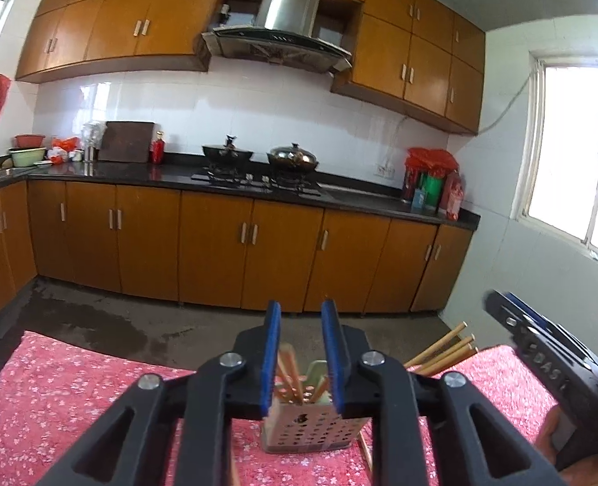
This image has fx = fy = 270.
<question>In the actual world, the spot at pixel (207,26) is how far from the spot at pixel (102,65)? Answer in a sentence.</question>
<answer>The distance from the spot at pixel (207,26) to the spot at pixel (102,65) is 3 feet.</answer>
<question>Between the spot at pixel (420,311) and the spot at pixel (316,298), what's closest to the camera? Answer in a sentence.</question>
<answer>Weighing the spot at pixel (420,311) against the spot at pixel (316,298) for camera distance, the nearer is the spot at pixel (316,298).</answer>
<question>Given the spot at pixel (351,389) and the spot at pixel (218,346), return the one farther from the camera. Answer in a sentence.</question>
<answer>Comparing the spot at pixel (351,389) with the spot at pixel (218,346), the object at greater depth is the spot at pixel (218,346).</answer>
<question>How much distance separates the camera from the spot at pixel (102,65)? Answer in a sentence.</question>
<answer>The depth of the spot at pixel (102,65) is 4 feet.</answer>
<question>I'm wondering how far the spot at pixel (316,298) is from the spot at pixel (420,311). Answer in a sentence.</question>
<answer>In the real scene, the spot at pixel (420,311) and the spot at pixel (316,298) are separated by 3 feet, point to point.</answer>
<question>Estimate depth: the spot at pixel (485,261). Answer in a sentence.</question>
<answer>Seen from the camera, the spot at pixel (485,261) lies at a depth of 5 feet.</answer>
